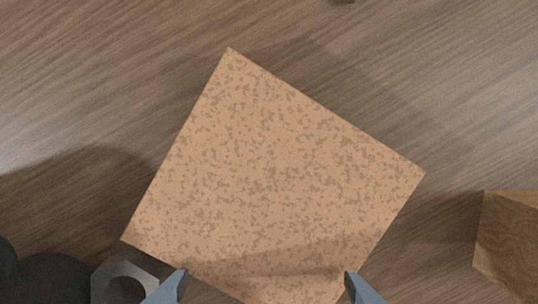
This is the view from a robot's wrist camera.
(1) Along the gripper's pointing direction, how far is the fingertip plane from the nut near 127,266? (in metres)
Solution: 0.010
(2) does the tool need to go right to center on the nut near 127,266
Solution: No.
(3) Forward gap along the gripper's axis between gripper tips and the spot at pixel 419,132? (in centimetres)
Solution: 3.9
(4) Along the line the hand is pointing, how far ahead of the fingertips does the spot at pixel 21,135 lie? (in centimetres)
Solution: 2.8
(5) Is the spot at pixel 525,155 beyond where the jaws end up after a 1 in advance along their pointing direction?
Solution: Yes.
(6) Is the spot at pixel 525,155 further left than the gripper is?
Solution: No.
